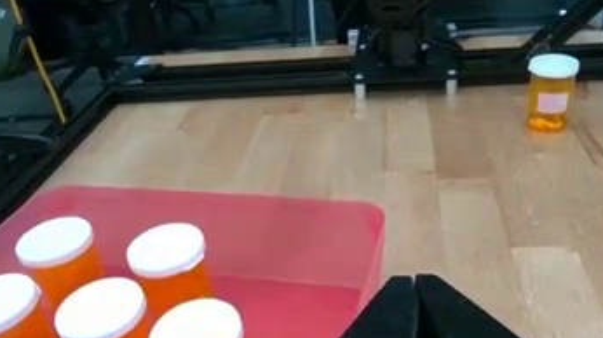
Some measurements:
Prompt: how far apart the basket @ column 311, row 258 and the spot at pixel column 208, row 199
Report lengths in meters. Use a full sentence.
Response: The Euclidean distance from the basket @ column 311, row 258 to the spot at pixel column 208, row 199 measures 0.081 m.

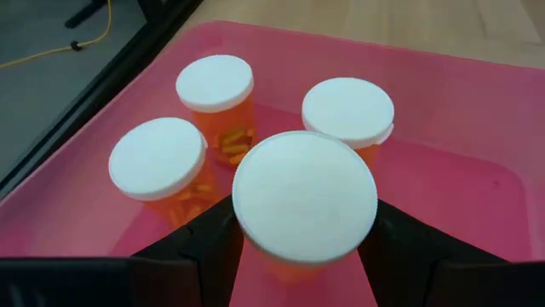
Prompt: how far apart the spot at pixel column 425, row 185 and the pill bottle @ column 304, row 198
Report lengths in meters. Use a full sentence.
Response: The Euclidean distance from the spot at pixel column 425, row 185 to the pill bottle @ column 304, row 198 measures 0.127 m.

